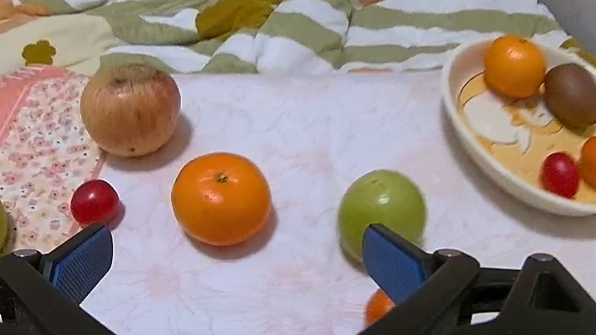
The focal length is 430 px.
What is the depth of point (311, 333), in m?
0.211
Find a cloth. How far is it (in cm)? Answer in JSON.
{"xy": [299, 118], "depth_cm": 32.9}
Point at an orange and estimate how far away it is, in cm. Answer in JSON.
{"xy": [221, 199], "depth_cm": 23.5}
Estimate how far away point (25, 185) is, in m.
0.302
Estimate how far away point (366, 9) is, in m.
0.798
